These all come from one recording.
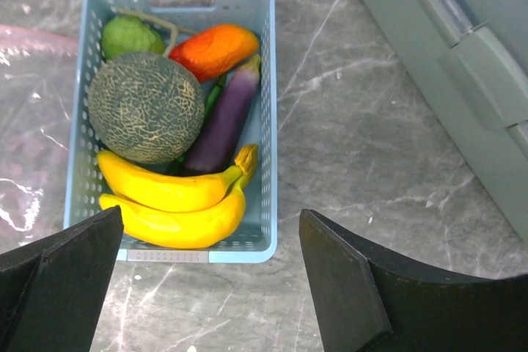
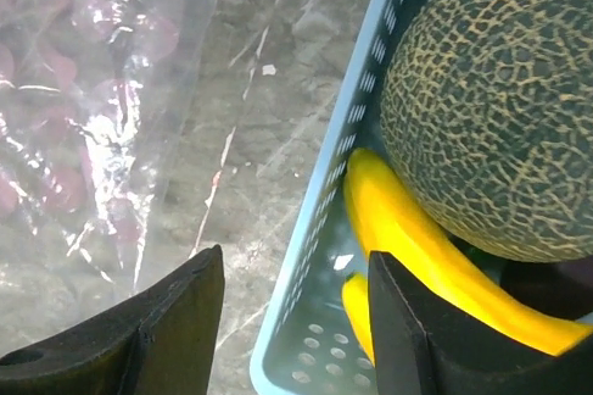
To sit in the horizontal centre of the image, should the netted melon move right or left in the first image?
Right.
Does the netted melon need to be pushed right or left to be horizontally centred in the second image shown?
Left.
